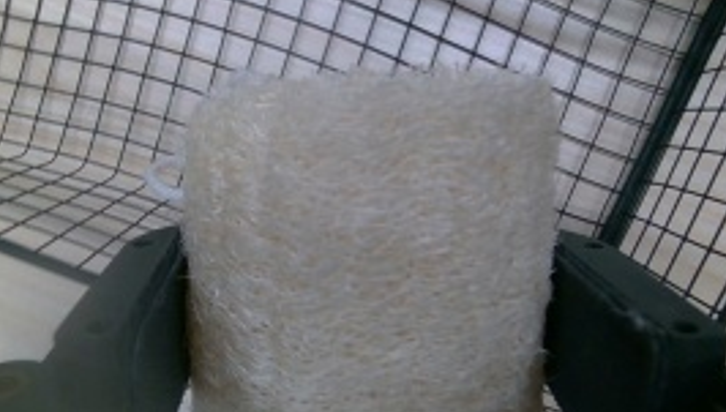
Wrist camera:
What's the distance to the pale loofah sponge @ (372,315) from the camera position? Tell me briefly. About 0.078 m.
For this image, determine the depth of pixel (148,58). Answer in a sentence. The camera is 0.226 m from pixel (148,58).
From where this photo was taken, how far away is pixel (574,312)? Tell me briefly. Roughly 0.087 m.
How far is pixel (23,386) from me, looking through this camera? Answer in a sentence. The depth is 0.063 m.
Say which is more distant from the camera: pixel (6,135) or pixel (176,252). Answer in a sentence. The more distant is pixel (6,135).
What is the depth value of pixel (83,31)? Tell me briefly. Around 0.227 m.
